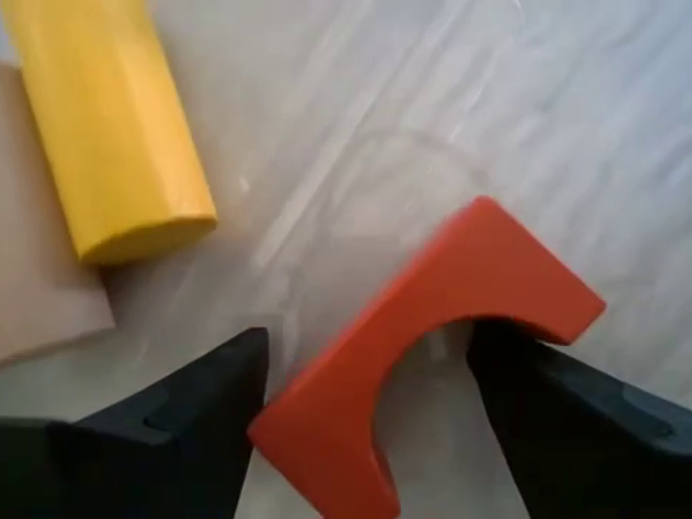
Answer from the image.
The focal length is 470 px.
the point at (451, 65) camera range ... 10.8 centimetres.
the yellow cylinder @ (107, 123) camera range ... 8.0 centimetres.
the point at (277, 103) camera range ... 10.7 centimetres.
